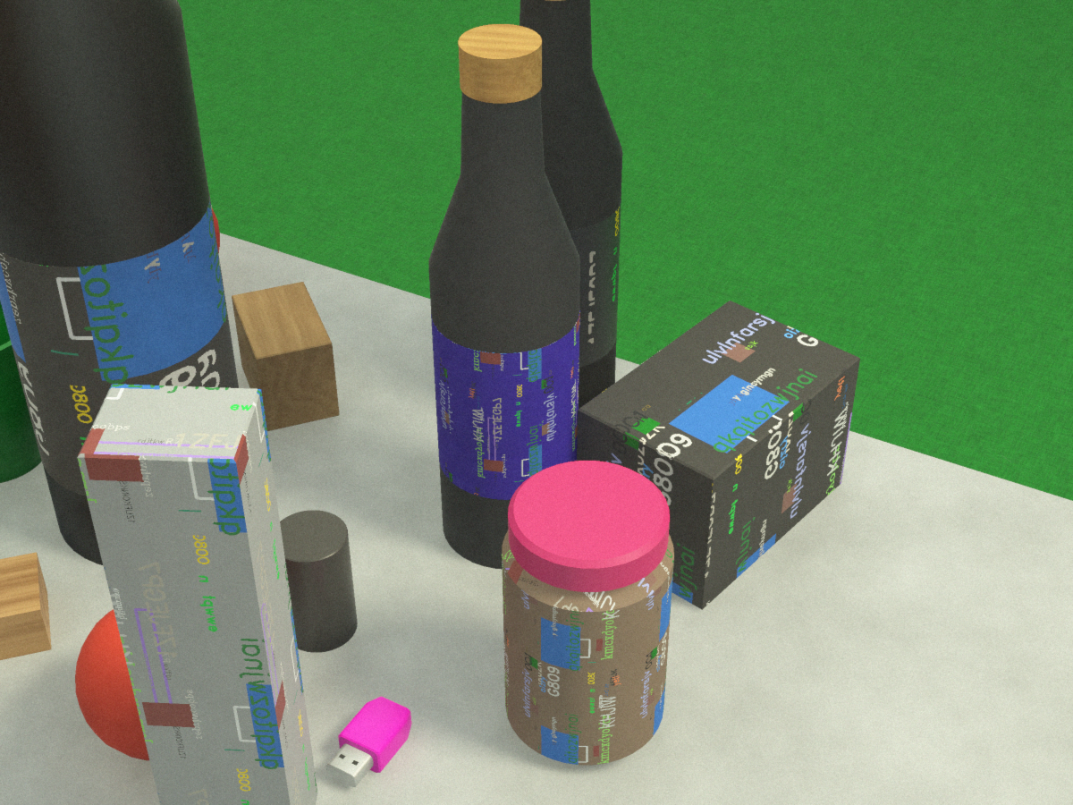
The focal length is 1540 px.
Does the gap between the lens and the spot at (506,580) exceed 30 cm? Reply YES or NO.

YES

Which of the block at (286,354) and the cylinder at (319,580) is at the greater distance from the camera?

block

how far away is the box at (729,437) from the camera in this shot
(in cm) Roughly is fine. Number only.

62

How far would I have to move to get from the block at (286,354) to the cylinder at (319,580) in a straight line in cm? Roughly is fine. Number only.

15

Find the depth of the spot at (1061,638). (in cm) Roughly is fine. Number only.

63

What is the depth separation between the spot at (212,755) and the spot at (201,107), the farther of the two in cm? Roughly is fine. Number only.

205

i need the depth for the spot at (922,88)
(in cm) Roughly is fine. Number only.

260

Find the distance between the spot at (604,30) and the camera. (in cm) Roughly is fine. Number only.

280

